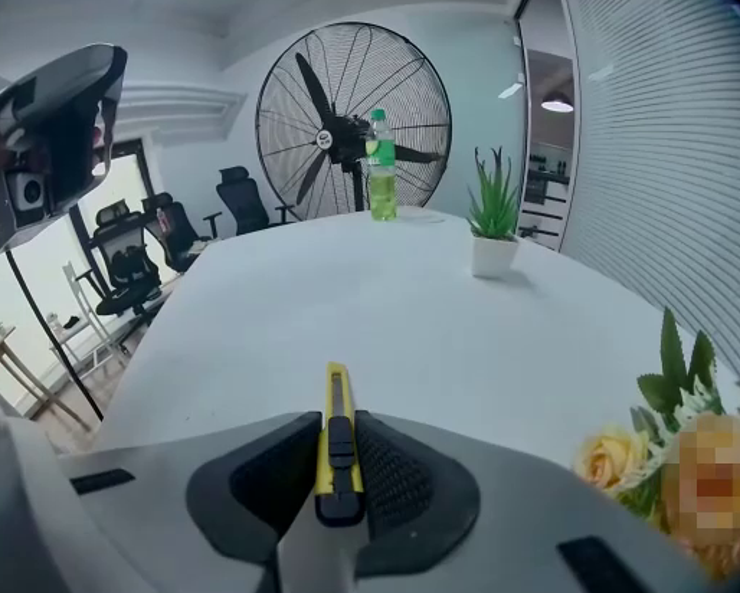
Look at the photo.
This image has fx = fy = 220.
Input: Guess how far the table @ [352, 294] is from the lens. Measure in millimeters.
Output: About 228 mm.
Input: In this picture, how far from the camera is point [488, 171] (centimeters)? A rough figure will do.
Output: About 167 cm.
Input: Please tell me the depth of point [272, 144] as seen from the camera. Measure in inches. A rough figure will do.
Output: About 30 in.
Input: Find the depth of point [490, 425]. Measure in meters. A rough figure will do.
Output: About 0.11 m.
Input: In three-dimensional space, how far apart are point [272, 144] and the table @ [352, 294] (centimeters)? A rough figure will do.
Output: About 91 cm.
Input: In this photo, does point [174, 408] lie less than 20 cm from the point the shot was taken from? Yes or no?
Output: Yes.
